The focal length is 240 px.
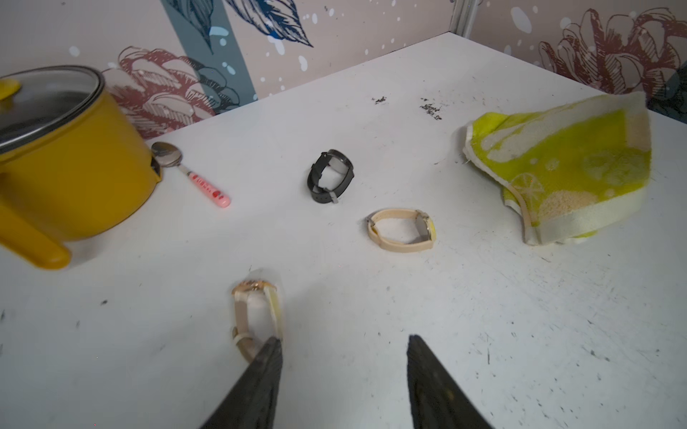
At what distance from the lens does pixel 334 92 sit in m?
0.470

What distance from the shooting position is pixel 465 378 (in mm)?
195

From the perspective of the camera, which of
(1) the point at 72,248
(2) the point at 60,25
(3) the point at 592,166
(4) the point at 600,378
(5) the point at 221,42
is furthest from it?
(5) the point at 221,42

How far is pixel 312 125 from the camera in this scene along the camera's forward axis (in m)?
0.408

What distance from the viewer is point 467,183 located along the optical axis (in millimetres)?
320

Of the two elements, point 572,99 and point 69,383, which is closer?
point 69,383

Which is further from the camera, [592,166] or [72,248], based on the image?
[72,248]

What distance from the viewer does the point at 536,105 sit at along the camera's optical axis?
0.416 metres

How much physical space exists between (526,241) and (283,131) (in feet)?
1.193

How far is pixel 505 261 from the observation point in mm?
253

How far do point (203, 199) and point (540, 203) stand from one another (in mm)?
396

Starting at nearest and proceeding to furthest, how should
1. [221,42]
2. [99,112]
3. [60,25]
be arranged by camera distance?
[99,112] < [60,25] < [221,42]

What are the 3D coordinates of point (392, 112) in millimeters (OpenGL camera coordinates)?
(88, 158, -420)

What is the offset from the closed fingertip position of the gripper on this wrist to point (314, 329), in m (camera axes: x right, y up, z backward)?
(-0.025, -0.053, -0.126)

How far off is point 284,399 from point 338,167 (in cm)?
25.1

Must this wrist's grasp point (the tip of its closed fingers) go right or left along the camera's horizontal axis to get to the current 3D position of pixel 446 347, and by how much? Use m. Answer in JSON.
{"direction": "right", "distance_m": 0.090}

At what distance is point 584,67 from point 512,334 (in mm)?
577

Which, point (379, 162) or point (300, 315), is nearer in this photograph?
point (300, 315)

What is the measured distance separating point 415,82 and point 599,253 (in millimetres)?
378

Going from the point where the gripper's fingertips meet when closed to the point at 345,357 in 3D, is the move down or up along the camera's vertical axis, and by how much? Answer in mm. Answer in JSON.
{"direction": "down", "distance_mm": 69}

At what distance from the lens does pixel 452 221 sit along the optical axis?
0.285 m

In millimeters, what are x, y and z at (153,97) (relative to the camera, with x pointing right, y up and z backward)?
(-314, 175, -401)

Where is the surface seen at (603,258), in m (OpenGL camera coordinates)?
(0.273, -0.048, -0.251)

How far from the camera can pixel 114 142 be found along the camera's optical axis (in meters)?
0.268

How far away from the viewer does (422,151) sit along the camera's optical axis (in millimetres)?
358

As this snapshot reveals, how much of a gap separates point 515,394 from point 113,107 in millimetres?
472

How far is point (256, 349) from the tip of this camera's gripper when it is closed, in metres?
0.143
